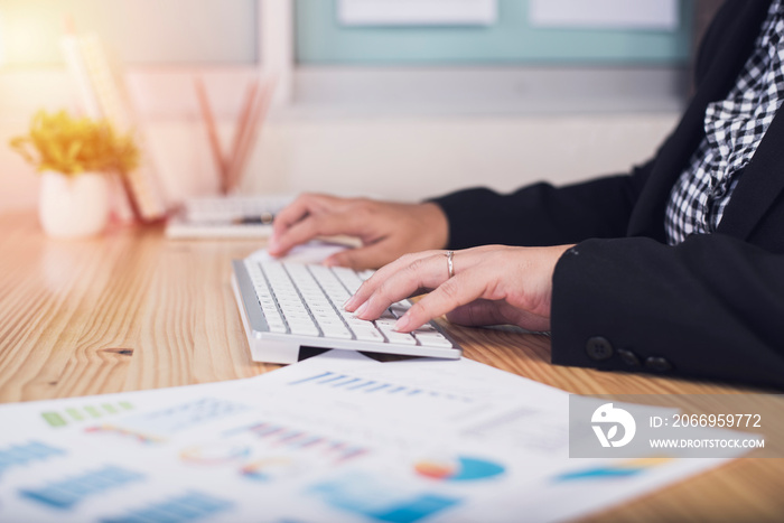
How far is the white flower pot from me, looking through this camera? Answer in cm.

115.9 cm

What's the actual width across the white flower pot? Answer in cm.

6.8 cm

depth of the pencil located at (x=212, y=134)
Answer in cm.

131.2 cm

